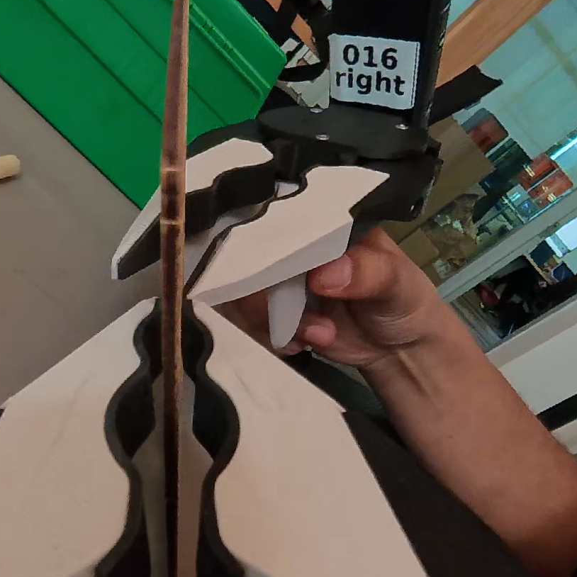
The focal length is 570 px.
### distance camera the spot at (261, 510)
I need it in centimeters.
Looks like 7.5 centimetres.

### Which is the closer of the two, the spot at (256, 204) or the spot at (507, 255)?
The spot at (256, 204) is closest.

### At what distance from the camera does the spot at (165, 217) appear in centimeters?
Estimated at 8.6 centimetres.

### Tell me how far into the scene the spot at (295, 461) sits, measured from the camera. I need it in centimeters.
8.4 centimetres, roughly.

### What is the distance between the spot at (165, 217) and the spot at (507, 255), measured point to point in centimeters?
Around 408.5 centimetres.

